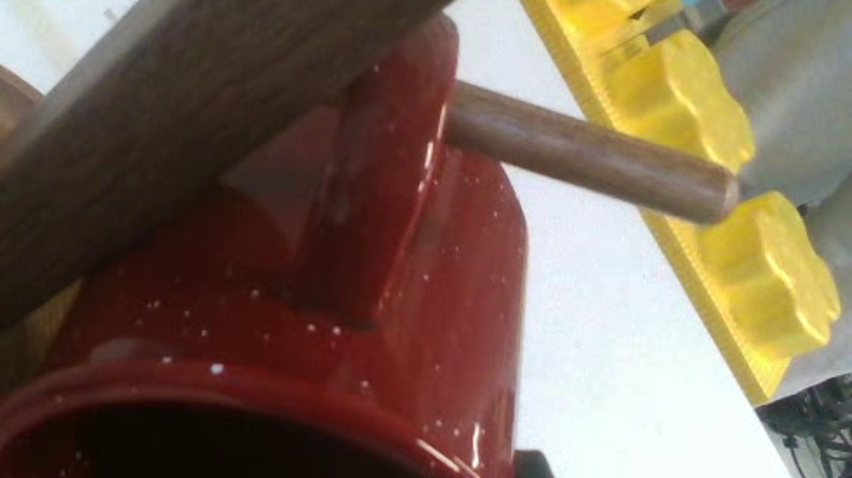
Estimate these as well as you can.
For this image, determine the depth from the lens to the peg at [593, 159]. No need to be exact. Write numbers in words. one hundred fifty-nine millimetres
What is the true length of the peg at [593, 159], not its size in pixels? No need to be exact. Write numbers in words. forty-five millimetres
